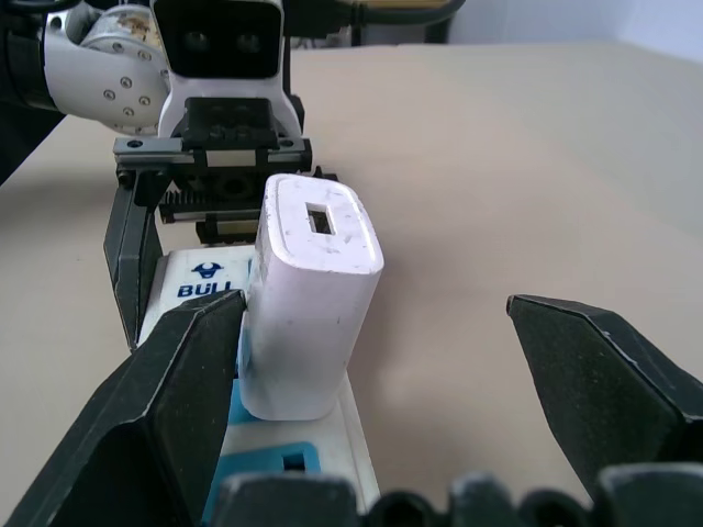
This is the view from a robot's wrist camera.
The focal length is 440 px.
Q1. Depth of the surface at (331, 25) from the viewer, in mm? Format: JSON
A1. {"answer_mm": 170}

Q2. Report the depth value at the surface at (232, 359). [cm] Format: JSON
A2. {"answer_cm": 9.8}

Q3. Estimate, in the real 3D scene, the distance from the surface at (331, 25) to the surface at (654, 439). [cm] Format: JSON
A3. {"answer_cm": 16.9}

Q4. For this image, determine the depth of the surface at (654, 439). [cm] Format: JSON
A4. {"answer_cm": 6.0}

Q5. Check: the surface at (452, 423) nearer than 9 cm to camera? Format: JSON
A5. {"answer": false}

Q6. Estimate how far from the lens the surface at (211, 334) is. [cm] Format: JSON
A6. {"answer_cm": 8.4}

